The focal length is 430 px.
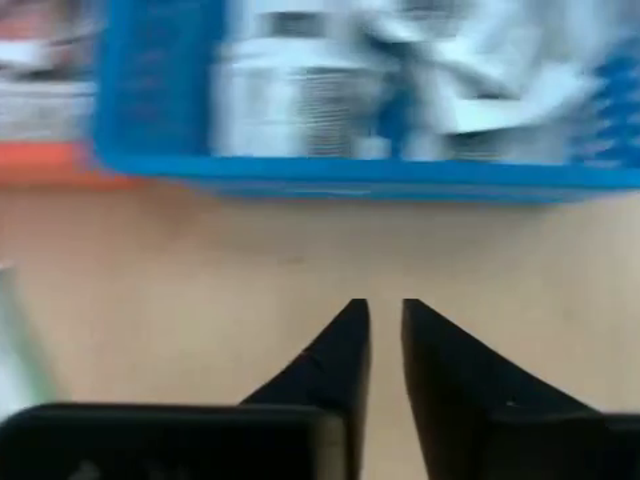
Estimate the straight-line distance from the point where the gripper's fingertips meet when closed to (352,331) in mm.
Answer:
26

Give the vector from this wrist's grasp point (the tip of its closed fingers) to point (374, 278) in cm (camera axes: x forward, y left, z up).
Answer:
(3.5, -0.5, 0.8)

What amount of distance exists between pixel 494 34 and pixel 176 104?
104 mm

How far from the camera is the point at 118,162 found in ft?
0.29

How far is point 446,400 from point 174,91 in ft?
0.34

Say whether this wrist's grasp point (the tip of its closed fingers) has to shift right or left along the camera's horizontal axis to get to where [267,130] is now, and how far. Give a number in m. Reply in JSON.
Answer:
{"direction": "left", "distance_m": 0.030}

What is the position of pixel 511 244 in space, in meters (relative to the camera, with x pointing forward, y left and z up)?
(0.147, -0.066, -0.002)

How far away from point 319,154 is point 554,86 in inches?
3.24

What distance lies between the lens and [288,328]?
140 millimetres

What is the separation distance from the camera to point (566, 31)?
0.460 feet

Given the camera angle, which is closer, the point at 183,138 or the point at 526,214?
the point at 183,138

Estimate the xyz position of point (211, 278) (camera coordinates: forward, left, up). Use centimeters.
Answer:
(14.2, 3.5, -1.2)

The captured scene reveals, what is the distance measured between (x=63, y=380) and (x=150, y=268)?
4.3cm

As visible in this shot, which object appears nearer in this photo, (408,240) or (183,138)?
(183,138)

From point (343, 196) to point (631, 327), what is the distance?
10.8 cm

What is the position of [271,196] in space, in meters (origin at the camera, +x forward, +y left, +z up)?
(0.145, 0.016, 0.014)

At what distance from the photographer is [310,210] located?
147mm

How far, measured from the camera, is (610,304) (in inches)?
5.67

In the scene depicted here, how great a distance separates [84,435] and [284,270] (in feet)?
0.36

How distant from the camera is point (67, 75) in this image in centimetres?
13.8

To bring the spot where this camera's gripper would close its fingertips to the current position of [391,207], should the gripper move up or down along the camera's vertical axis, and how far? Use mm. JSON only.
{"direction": "up", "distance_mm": 31}

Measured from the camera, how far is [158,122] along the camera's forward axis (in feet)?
0.37

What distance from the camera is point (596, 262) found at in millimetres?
147

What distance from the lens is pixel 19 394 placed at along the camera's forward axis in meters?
0.13
